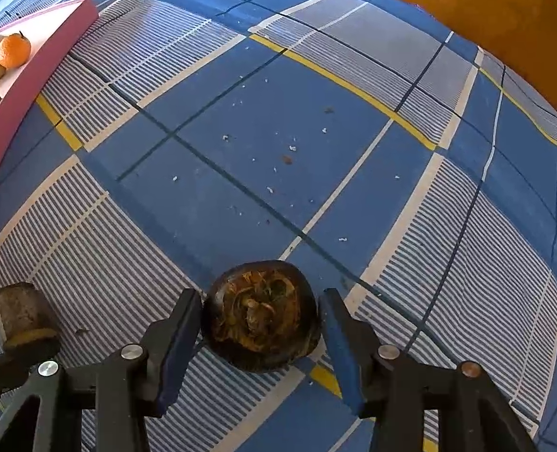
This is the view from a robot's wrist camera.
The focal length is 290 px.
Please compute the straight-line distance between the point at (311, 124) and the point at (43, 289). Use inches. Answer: approximately 7.2 in
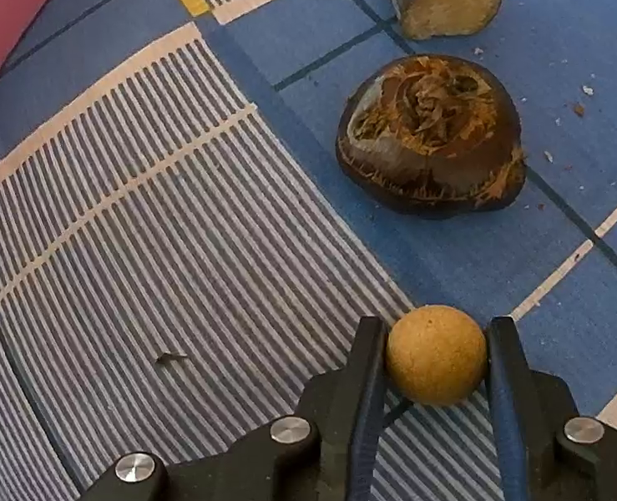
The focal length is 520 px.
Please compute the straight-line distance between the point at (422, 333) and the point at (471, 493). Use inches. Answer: approximately 1.8 in
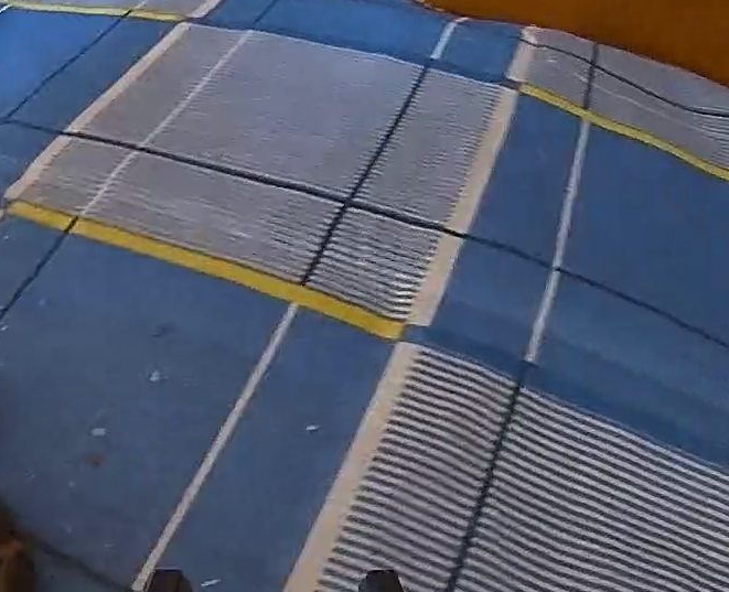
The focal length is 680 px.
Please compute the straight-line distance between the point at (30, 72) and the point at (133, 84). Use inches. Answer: approximately 2.6 in
